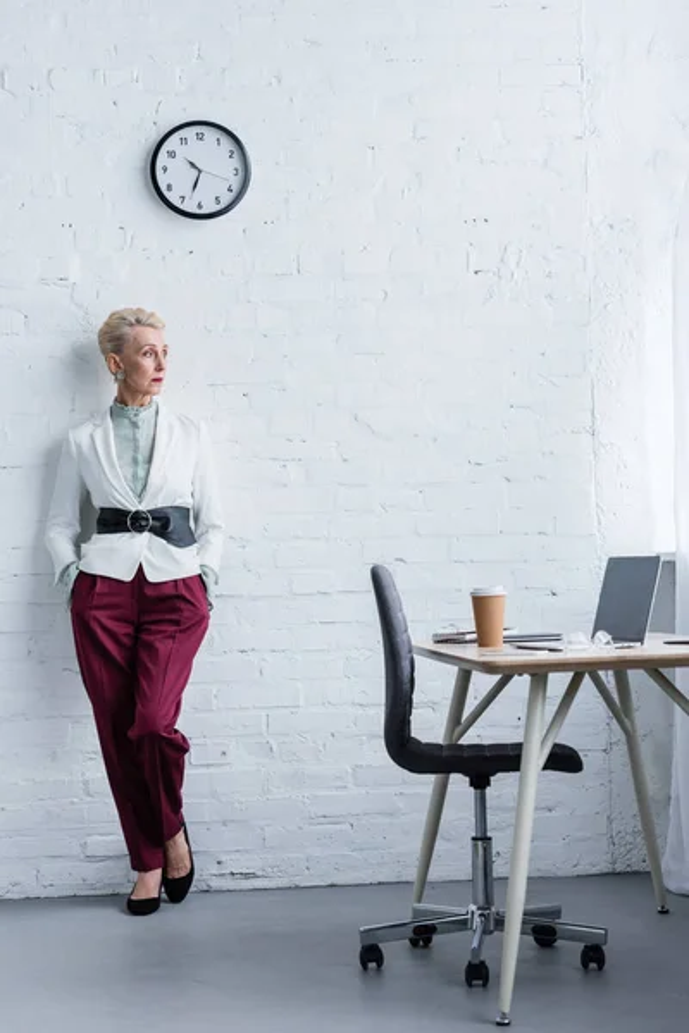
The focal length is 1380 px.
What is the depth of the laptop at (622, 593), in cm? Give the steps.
Edges: (635, 555), (617, 642)
Real span ≈ 22.4 cm
Span in pixels = √((635 − 617)² + (642 − 555)²) = 89 px
Depth = focal length × real span / span in pixels = 1380 × 22.4 / 89 = 347.3 cm
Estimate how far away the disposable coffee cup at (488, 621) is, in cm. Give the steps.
Edges: (487, 588), (492, 648)
Real span ≈ 14.5 cm
Span in pixels = √((492 − 487)² + (648 − 588)²) = 60 px
Depth = focal length × real span / span in pixels = 1380 × 14.5 / 60 = 333.5 cm
